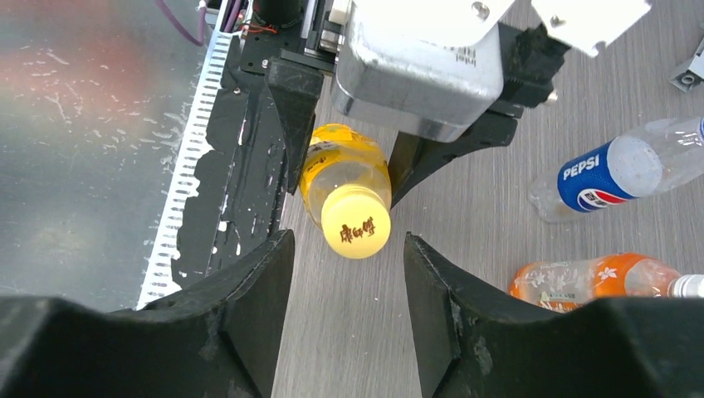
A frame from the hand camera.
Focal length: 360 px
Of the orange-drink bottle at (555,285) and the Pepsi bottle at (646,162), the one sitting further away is the orange-drink bottle.
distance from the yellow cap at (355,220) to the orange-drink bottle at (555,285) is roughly twenty-nine centimetres
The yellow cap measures three centimetres across.
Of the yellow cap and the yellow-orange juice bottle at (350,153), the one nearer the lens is the yellow cap.
